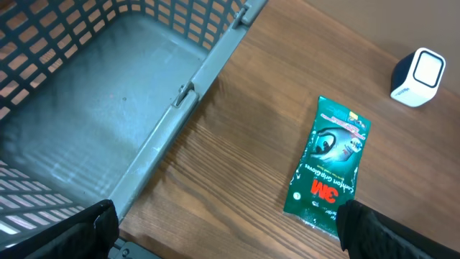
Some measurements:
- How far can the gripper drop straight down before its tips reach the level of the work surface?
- 339 millimeters
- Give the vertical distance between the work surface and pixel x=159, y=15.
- 42 millimeters
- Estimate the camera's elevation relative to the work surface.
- 437 millimeters
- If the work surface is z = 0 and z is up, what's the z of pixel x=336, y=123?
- 25 millimeters
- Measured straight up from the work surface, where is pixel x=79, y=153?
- 16 millimeters
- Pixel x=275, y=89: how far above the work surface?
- 0 millimeters
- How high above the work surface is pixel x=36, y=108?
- 16 millimeters
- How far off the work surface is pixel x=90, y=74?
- 16 millimeters
